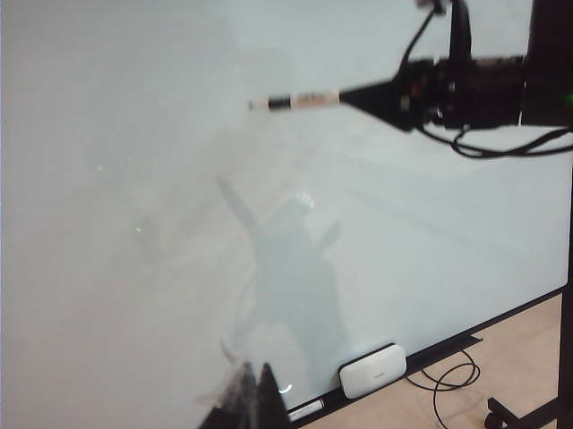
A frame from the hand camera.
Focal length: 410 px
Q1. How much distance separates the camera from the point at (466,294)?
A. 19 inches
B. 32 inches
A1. B.

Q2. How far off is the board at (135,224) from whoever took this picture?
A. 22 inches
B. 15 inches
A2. A.

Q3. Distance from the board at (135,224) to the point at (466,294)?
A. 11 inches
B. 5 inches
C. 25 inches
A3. C.

